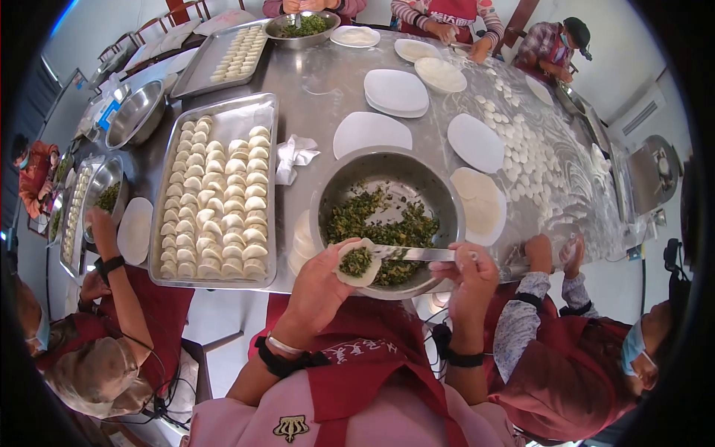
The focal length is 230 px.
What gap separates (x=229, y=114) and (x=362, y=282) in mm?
586

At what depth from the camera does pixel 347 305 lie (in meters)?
0.479

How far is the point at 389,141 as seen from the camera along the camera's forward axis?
52.4 cm

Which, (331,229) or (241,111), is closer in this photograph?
(331,229)

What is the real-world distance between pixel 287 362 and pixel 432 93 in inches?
30.67

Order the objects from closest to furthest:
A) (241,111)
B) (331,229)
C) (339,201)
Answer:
(331,229), (339,201), (241,111)

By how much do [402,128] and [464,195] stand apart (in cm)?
22.5

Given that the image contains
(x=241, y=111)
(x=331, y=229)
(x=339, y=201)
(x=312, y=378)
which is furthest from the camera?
(x=241, y=111)

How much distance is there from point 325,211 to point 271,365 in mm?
287

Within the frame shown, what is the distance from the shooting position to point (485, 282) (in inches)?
10.13

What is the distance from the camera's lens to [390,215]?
1.607 feet

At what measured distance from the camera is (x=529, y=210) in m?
0.531

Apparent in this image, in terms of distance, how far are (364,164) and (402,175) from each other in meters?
0.091

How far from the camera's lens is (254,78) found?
633 millimetres

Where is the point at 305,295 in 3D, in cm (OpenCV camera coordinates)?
(-5.7, 9.9, 26.4)

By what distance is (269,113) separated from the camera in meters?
0.543

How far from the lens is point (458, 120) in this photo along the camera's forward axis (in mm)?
579

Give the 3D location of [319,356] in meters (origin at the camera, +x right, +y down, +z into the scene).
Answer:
(-0.049, 0.218, 0.300)

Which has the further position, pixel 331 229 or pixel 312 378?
pixel 331 229

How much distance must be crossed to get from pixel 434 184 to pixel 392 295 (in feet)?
0.801

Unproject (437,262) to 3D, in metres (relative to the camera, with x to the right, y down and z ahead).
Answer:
(0.119, 0.067, 0.297)

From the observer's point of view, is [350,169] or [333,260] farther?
[350,169]

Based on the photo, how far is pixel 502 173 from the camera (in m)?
0.557
